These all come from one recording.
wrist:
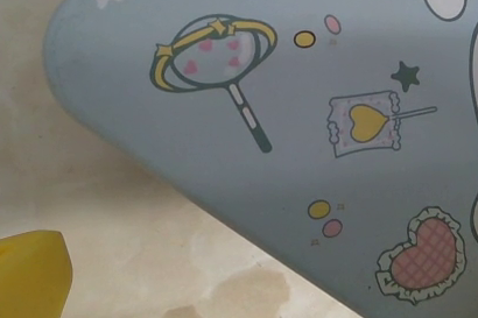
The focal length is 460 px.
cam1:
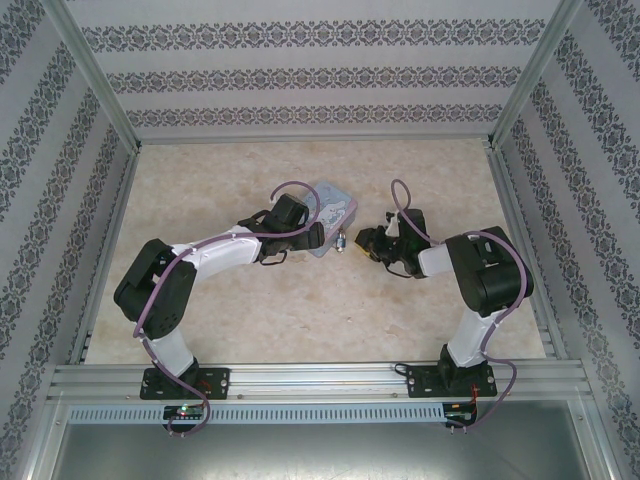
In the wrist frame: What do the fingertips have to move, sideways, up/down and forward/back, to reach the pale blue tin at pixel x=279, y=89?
left 3 millimeters, up 37 millimeters, forward 3 millimeters
